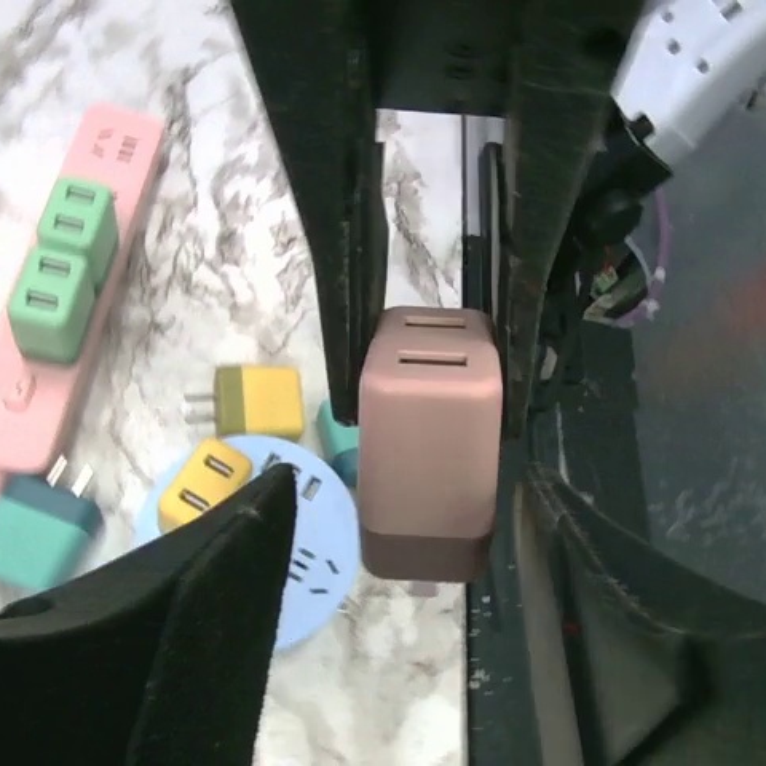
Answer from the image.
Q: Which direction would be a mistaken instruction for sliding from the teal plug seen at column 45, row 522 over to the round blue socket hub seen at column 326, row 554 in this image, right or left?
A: left
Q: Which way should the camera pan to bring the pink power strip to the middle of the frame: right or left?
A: left
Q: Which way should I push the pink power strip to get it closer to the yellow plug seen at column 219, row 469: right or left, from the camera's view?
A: right
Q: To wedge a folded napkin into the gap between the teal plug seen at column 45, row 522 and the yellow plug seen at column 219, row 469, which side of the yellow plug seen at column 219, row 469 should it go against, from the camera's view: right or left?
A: left
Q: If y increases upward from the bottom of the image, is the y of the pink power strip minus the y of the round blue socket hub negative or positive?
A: positive
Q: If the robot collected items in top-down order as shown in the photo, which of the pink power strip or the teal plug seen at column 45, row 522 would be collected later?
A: the teal plug
